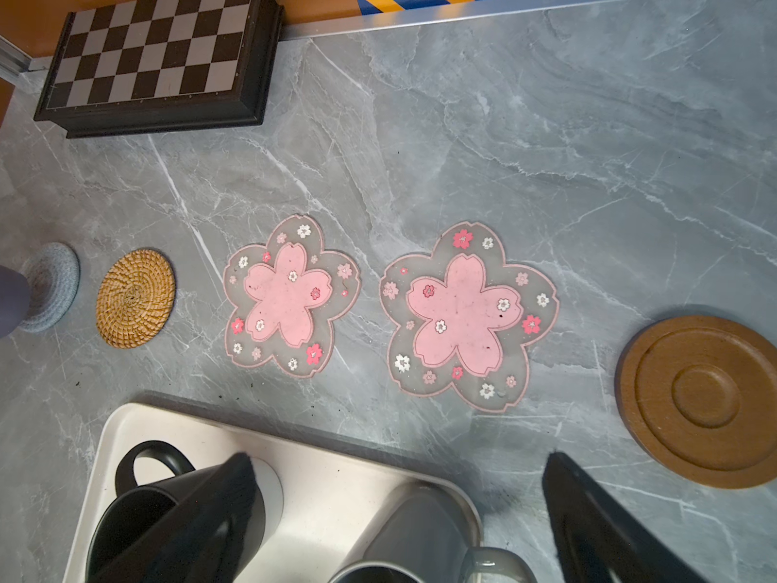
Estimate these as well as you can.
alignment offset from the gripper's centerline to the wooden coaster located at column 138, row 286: left by 29.2 cm, then down by 8.5 cm
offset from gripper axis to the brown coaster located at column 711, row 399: right by 22.5 cm, then down by 8.7 cm
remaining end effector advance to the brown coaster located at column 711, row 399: 10.8 cm
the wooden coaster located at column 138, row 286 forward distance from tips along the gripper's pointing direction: 27.4 cm
